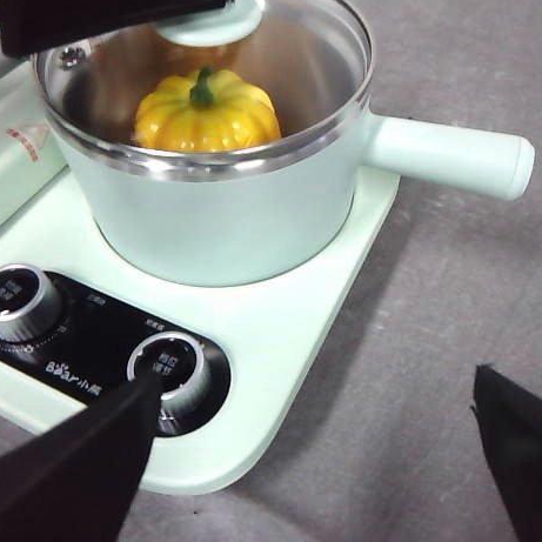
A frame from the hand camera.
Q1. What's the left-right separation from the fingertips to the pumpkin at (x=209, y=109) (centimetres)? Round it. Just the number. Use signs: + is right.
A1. -6

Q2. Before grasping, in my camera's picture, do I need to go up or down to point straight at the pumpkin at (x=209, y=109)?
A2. up

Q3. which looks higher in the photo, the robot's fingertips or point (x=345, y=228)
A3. point (x=345, y=228)

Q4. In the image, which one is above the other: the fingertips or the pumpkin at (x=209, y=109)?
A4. the pumpkin at (x=209, y=109)

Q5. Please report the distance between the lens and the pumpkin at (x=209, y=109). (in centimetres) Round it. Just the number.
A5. 29

